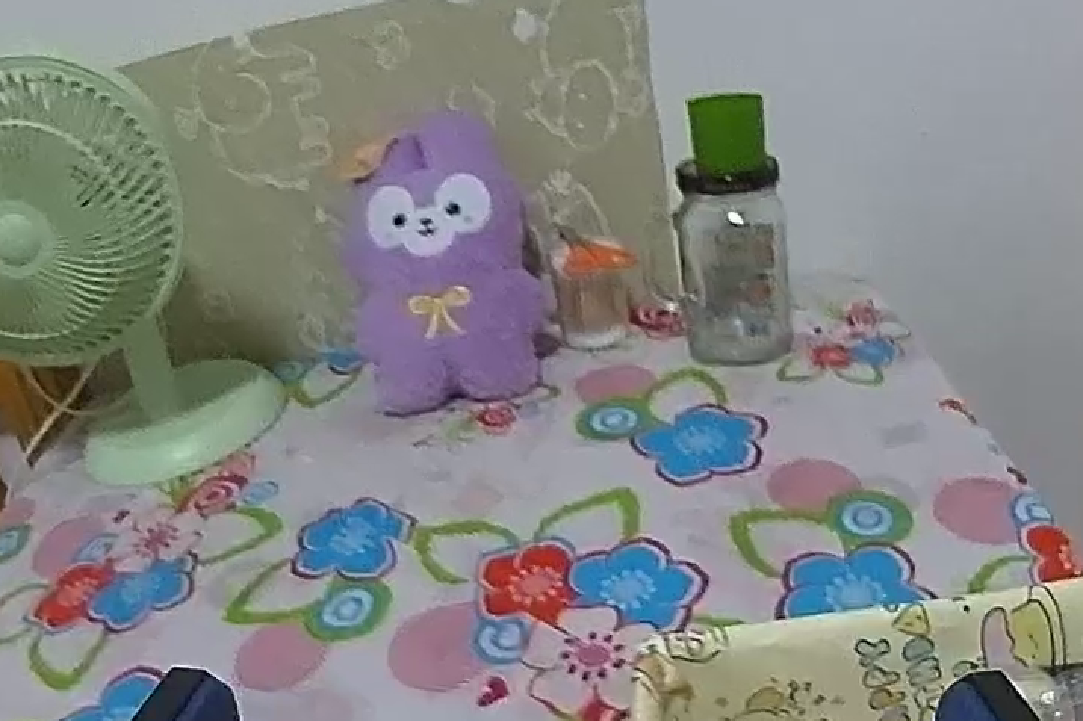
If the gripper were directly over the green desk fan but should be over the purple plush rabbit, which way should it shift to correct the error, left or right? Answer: Right
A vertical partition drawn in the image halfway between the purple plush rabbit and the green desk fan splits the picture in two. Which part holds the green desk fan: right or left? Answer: Left
